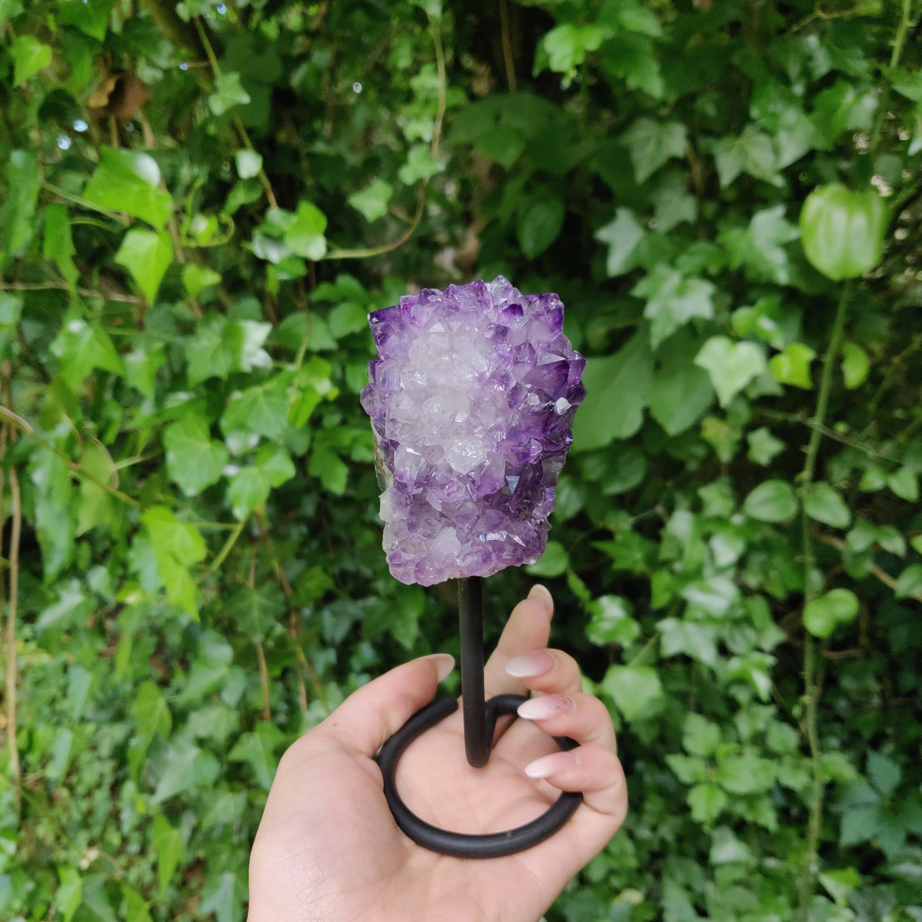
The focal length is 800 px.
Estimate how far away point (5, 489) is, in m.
0.46
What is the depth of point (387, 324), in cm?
26.1
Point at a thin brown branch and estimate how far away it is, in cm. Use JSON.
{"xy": [12, 634], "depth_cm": 45.0}
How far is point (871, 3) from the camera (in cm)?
36.2
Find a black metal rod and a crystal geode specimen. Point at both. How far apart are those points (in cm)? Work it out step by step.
Black metal rod: at (473, 670), depth ≈ 30.4 cm
Crystal geode specimen: at (469, 425), depth ≈ 25.4 cm
Offset in the image plane ≈ 9.1 cm
Depth offset = 30.4 - 25.4 = 5.0 cm
Total distance = √(offset in the image plane² + depth offset²) = √(9.1² + 5.0²) = 10.4 cm
